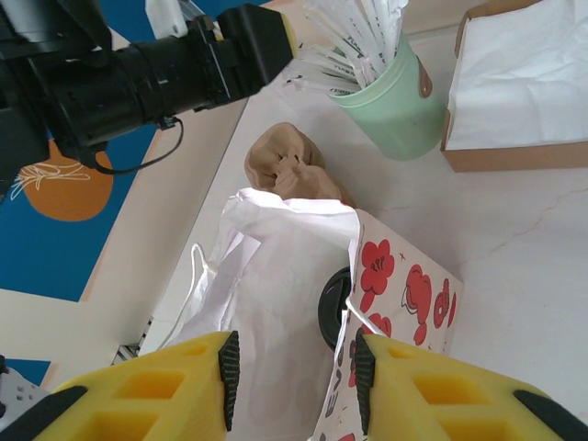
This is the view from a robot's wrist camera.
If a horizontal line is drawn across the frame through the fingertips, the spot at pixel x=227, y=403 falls below it.
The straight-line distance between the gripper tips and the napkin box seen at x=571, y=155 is 39.6 cm.
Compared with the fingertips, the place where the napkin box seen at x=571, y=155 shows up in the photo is higher.
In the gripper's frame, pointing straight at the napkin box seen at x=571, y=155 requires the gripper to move down.
